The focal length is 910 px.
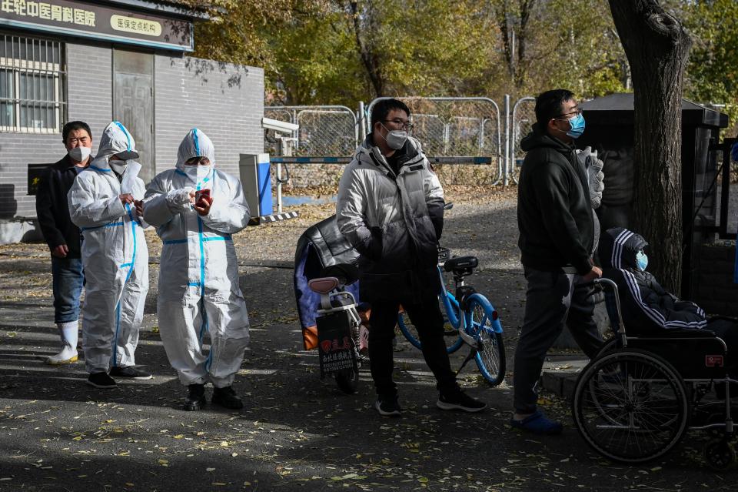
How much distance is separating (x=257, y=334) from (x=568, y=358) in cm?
283

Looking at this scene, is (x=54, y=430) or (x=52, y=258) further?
(x=52, y=258)

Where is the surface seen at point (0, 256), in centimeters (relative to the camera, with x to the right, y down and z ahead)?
(-531, 14, 1305)

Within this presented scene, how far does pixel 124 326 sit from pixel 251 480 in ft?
7.94

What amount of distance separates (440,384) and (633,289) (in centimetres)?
148

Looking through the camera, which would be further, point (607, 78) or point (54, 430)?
point (607, 78)

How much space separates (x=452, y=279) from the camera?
1041cm

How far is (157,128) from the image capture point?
17.1 m

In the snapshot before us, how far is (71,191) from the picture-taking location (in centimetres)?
642

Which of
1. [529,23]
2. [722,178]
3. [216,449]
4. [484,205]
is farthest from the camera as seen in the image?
[529,23]

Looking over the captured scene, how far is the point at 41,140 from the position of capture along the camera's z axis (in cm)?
1516

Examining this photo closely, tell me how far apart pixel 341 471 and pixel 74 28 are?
41.8 ft

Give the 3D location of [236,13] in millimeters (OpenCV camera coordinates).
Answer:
(-3039, -5320, 20766)

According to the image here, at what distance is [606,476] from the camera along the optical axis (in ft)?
14.8

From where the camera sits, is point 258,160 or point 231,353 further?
point 258,160

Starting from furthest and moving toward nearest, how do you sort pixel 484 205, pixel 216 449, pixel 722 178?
pixel 484 205
pixel 722 178
pixel 216 449

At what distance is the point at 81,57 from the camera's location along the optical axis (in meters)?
15.8

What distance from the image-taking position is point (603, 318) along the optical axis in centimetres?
723

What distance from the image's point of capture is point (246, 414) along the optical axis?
18.7 feet

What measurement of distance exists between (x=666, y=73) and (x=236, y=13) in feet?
51.8

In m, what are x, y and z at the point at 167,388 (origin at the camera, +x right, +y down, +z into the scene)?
(-1.41, 1.00, 6.36)

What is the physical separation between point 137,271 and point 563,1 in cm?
3186

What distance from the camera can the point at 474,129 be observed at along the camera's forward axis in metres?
20.7
